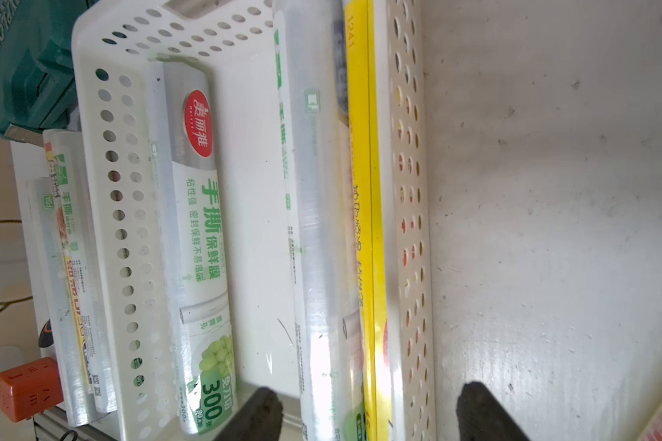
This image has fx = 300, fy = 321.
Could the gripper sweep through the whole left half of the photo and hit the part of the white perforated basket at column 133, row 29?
yes

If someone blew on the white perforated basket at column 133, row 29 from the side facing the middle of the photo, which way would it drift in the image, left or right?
left

